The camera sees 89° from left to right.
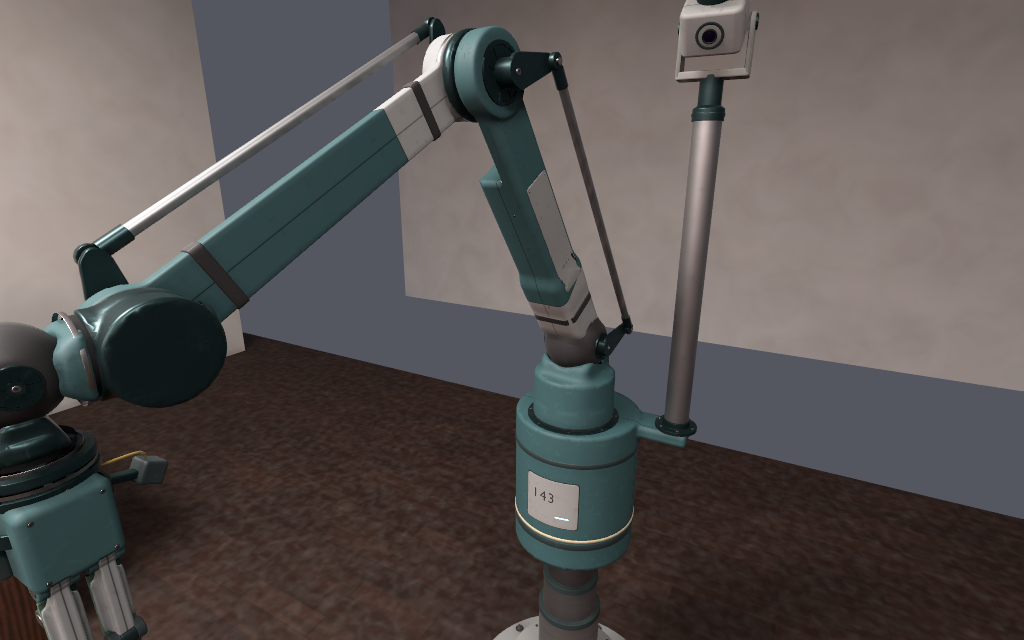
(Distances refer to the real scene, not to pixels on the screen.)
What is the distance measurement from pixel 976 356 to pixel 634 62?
3.34 meters

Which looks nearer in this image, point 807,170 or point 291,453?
point 291,453

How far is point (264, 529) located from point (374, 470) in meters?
0.57

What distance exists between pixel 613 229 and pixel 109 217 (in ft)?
12.35

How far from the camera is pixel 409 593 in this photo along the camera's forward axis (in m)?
1.90

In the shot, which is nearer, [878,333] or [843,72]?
[843,72]

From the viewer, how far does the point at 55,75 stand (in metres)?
3.01

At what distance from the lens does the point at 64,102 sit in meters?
3.07

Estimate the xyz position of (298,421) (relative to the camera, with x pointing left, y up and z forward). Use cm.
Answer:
(129.1, -61.4, 315.2)

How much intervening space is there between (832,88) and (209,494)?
15.127 feet

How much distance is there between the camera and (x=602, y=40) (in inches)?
171.36

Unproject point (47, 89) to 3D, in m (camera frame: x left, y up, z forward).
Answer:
(2.666, 1.323, 2.991)

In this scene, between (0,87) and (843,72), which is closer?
(0,87)

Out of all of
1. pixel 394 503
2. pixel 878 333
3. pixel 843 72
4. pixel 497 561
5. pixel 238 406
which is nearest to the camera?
pixel 497 561

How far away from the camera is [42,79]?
2.96 metres

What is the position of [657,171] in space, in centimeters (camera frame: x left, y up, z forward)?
(-123.0, 125.5, 440.4)

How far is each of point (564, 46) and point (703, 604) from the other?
4309mm

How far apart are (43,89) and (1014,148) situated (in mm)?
5892

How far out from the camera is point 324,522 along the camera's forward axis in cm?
227.0

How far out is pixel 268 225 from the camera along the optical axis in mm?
569

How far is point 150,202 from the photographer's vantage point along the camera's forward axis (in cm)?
354.5

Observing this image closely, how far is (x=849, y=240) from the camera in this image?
3.87m

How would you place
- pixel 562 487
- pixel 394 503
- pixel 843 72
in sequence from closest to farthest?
pixel 562 487
pixel 394 503
pixel 843 72
